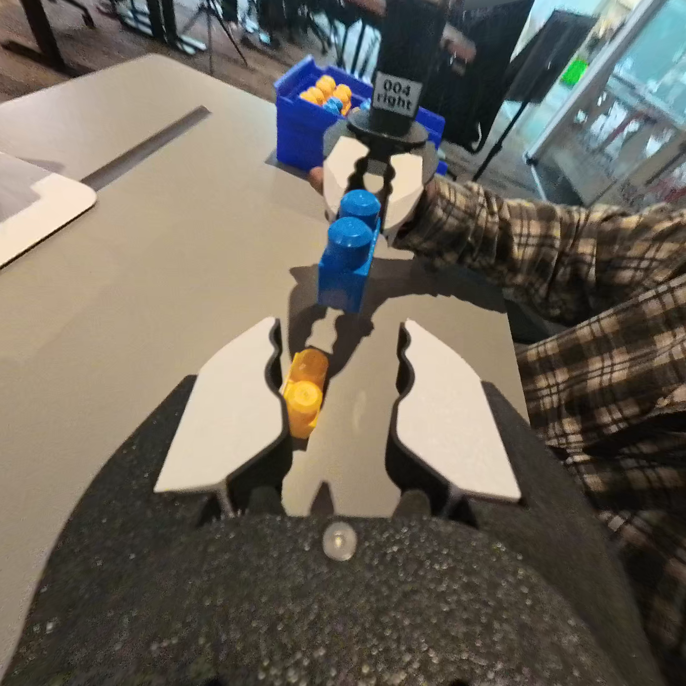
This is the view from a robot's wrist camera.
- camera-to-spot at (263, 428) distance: 0.07 m
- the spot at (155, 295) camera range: 0.29 m
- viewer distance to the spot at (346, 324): 0.35 m
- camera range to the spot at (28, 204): 0.30 m
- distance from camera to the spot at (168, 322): 0.28 m
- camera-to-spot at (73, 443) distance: 0.21 m
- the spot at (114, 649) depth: 0.04 m
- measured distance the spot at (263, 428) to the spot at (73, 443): 0.23 m
